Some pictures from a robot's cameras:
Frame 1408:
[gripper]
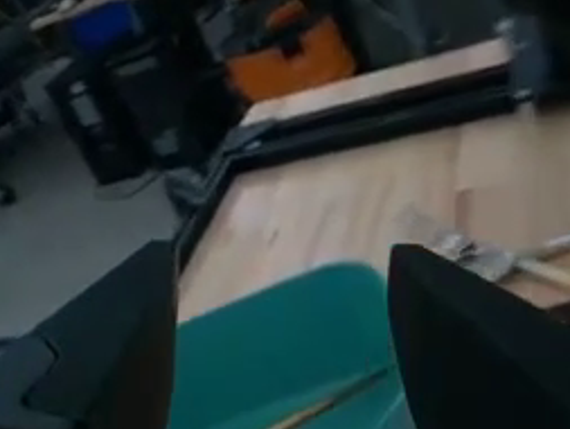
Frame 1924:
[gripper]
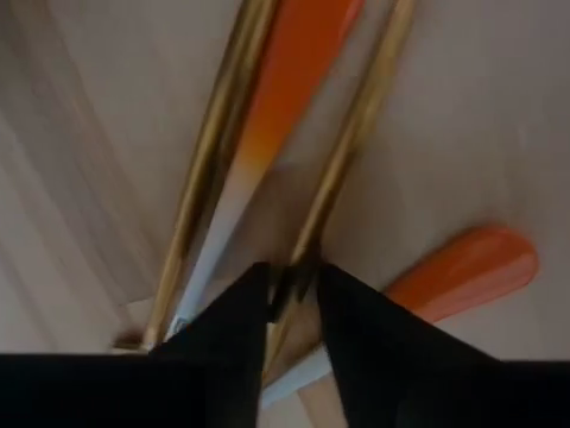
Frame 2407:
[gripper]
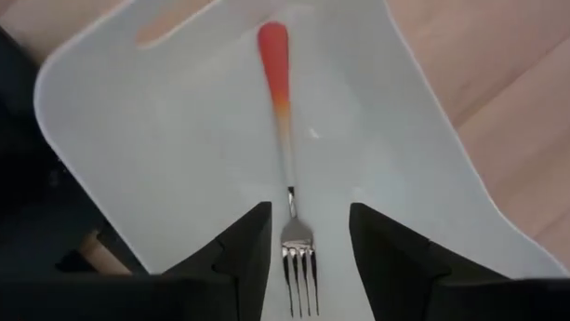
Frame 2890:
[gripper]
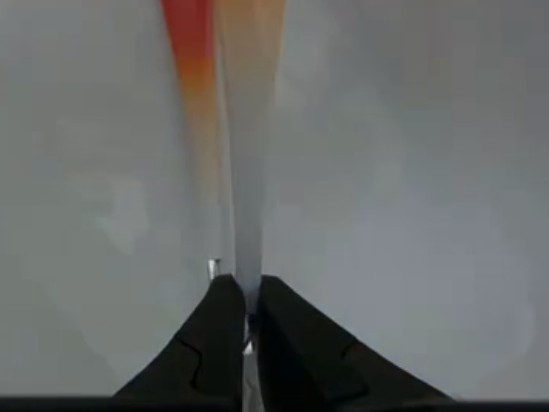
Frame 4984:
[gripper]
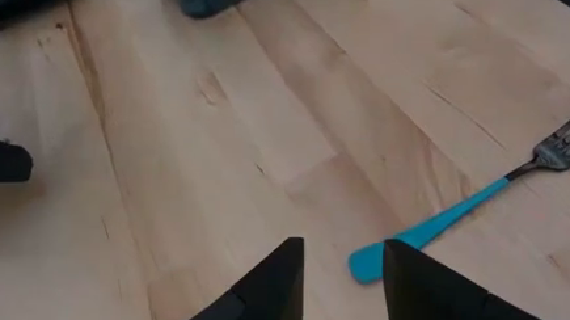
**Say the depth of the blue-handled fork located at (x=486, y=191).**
0.7 feet

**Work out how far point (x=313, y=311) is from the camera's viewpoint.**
0.7 feet

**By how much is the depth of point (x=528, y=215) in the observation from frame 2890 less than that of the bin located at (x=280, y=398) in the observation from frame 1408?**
1.0 feet

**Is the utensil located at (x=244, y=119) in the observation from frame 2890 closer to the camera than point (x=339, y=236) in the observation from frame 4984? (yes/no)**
Yes

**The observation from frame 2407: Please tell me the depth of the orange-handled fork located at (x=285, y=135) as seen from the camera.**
0.6 feet

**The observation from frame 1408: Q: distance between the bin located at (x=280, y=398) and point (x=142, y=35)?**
9.9 feet

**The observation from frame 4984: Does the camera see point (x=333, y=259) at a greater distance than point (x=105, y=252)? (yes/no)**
No

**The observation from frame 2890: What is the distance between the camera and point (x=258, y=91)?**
0.5 feet

